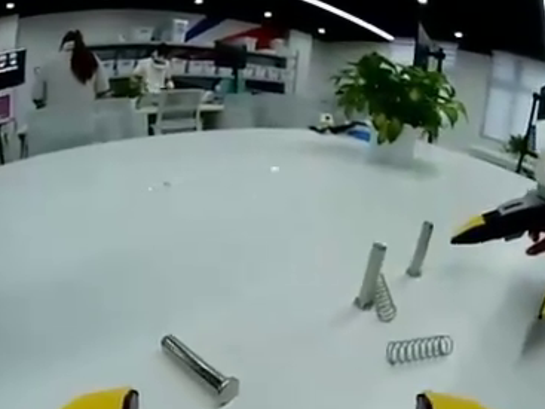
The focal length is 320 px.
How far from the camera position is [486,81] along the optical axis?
402.2 cm

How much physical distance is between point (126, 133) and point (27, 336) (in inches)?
44.15

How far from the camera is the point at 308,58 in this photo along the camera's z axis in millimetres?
6485

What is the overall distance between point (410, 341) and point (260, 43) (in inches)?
259.33

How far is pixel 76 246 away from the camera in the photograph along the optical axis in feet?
0.988

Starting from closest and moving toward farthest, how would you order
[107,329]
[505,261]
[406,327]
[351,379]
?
[351,379]
[107,329]
[406,327]
[505,261]

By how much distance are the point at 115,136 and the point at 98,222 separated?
89.3cm

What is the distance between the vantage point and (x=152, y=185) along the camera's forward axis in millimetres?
515

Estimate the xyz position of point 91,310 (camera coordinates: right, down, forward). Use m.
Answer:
(-0.145, 0.078, 0.210)

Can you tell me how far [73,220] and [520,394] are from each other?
51.4cm

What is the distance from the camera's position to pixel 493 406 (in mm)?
138

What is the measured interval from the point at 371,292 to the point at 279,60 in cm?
659.7

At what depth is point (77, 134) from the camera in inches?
39.49

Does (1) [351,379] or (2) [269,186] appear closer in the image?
(1) [351,379]

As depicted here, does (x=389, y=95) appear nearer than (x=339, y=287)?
No

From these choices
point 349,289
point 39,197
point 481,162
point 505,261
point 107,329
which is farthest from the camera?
point 481,162

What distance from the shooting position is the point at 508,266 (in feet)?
1.079

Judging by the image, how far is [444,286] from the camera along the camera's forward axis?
0.919 ft

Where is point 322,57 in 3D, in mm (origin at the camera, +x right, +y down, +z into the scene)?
(1073, -3309, 6426)

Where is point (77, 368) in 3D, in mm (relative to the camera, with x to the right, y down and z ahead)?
(-129, 100, 155)

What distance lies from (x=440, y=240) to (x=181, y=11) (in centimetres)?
606.9

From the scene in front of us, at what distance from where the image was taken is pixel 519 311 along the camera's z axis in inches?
9.35

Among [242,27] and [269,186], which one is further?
[242,27]
